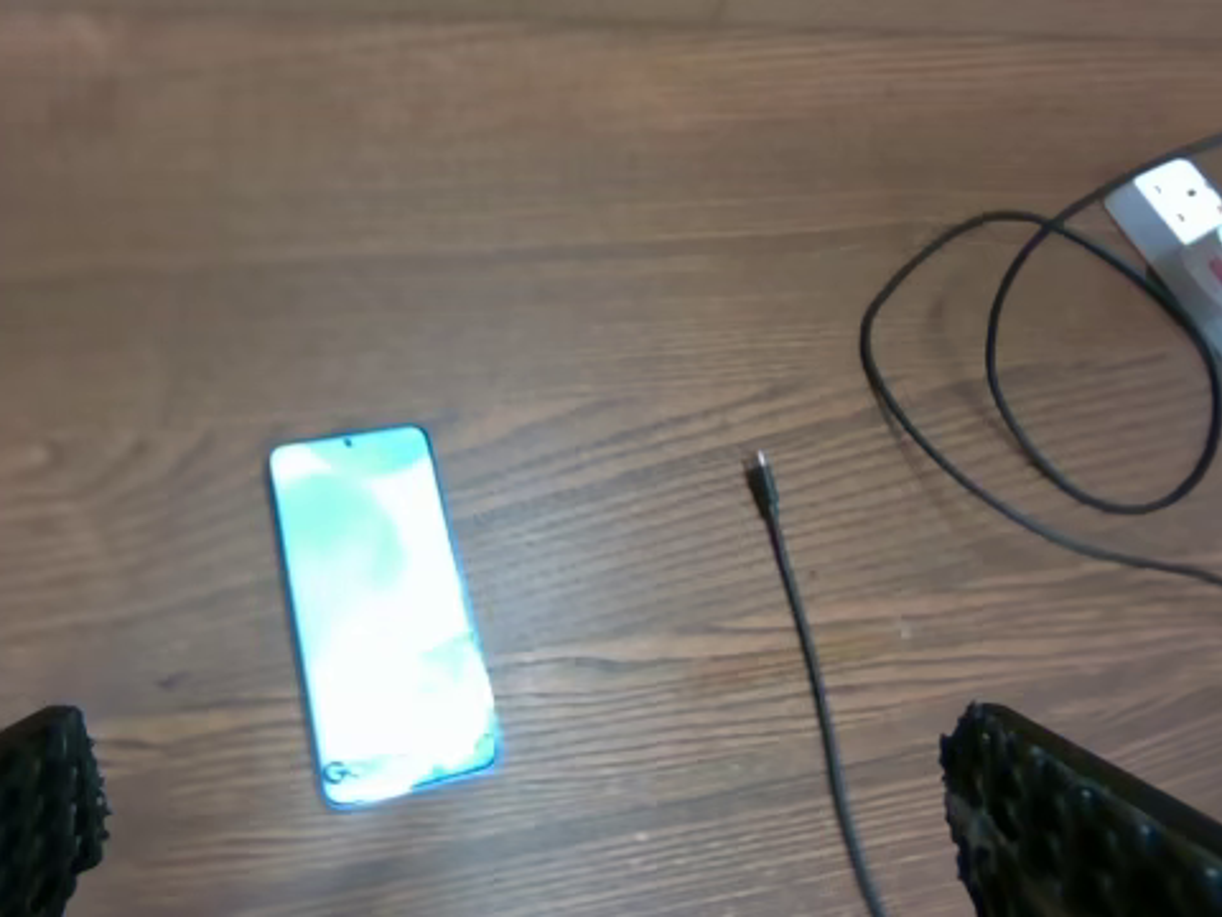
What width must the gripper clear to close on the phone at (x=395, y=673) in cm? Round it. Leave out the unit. 7
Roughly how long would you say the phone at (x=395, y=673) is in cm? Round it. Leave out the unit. 16
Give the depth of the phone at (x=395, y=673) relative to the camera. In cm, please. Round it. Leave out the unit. 35
